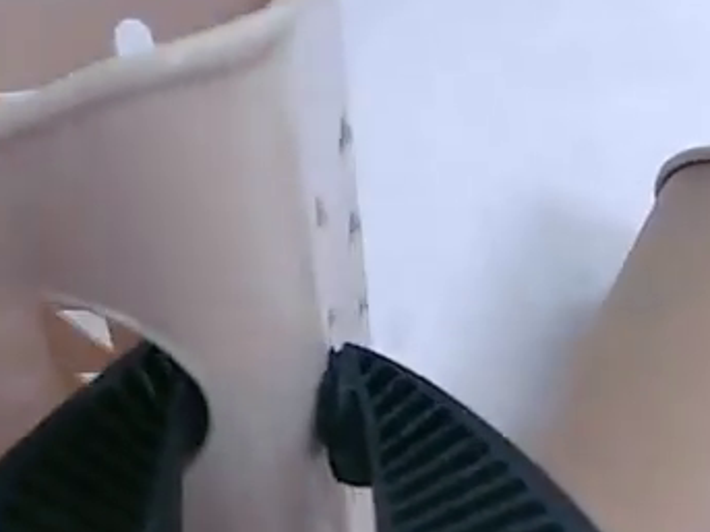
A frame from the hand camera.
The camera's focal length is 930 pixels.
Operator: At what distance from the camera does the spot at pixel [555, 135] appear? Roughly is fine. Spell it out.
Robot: twenty-seven centimetres
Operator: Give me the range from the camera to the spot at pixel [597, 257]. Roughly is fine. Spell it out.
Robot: twenty-six centimetres
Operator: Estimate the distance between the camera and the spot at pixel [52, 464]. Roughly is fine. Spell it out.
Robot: ten centimetres
